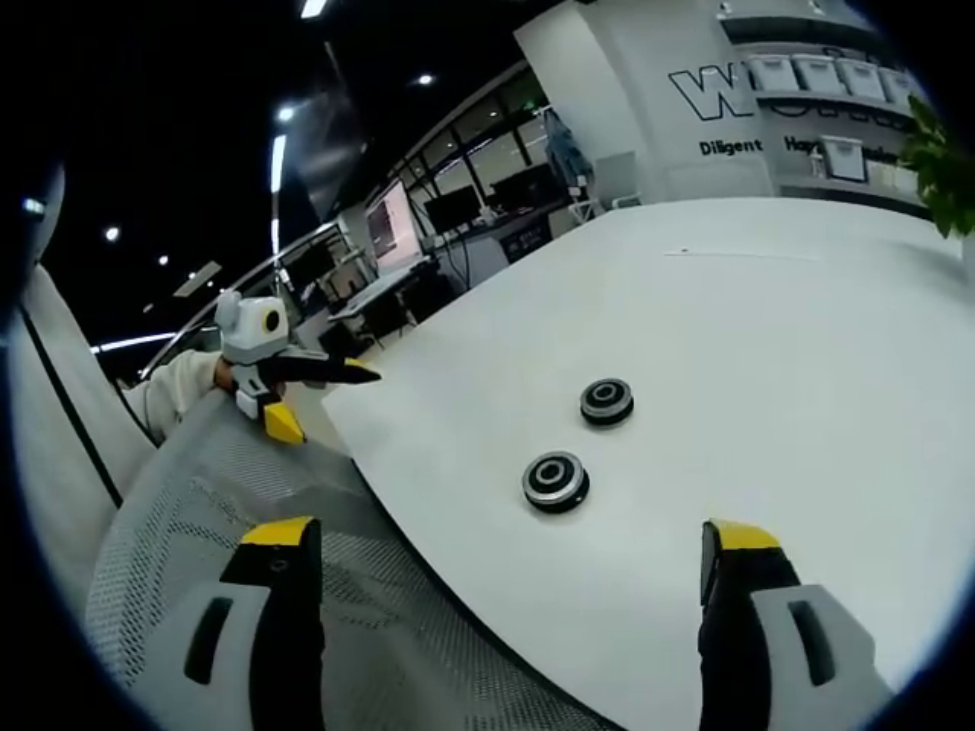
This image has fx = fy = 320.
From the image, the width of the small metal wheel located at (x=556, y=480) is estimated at 4.0 cm.
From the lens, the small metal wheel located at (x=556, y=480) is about 19.5 cm away.
